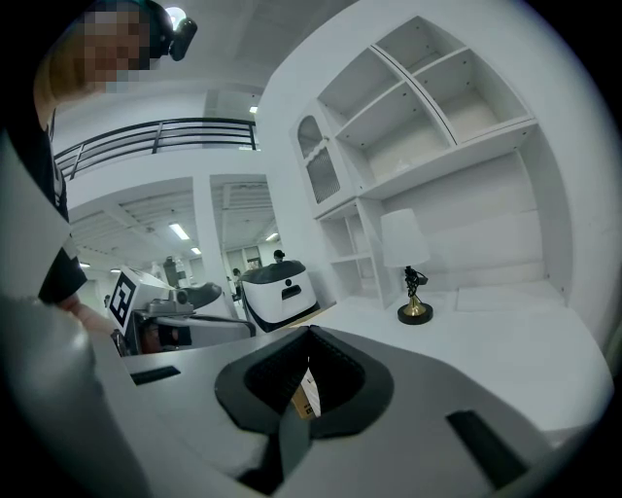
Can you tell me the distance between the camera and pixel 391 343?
364 millimetres

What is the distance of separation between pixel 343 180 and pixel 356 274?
570 mm

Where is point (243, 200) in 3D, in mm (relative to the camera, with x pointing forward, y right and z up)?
(2609, -1321, 937)

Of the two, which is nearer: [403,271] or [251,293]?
[403,271]

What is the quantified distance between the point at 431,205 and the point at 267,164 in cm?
196.9

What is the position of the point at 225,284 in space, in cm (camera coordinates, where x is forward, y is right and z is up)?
(141.1, -91.4, -37.3)

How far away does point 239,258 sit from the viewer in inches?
136.07

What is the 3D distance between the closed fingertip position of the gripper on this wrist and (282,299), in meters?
0.978

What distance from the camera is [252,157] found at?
6.184ft

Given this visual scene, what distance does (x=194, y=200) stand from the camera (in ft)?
4.495

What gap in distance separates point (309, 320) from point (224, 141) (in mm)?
2806

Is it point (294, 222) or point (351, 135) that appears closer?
point (351, 135)

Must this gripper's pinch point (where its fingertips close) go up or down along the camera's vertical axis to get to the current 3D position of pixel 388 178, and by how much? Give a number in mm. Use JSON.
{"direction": "up", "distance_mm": 305}

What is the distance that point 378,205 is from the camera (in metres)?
0.678

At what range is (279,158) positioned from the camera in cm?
154.6

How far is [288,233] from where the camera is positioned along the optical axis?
1.652 m

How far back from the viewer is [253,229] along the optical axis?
3318mm

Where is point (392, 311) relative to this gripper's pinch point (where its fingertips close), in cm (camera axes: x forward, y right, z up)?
(43.4, 34.0, -20.6)

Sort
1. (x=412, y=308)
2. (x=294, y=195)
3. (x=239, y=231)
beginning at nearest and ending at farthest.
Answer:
1. (x=412, y=308)
2. (x=294, y=195)
3. (x=239, y=231)

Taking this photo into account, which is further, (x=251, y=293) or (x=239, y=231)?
(x=239, y=231)

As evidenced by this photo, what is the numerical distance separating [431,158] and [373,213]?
33.2 centimetres

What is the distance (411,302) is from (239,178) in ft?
7.665

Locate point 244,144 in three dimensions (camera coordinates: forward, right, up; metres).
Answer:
(2.029, -1.132, 1.761)

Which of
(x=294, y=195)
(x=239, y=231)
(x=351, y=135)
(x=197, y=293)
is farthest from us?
(x=239, y=231)

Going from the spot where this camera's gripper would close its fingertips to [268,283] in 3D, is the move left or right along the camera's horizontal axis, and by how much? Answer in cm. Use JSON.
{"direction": "left", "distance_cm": 29.8}

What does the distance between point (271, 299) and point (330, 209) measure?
0.717 meters

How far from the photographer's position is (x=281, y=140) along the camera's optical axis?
1453mm
